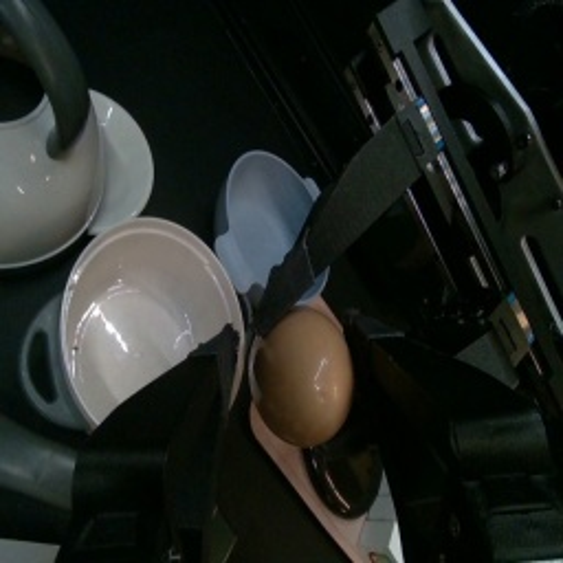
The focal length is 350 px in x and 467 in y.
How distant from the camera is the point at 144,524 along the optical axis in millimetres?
69

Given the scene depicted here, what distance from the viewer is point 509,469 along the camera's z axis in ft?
0.236

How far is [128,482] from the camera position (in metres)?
0.069

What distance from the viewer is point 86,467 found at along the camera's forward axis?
0.229 ft

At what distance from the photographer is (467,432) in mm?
72

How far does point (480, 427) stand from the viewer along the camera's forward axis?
7.3 centimetres
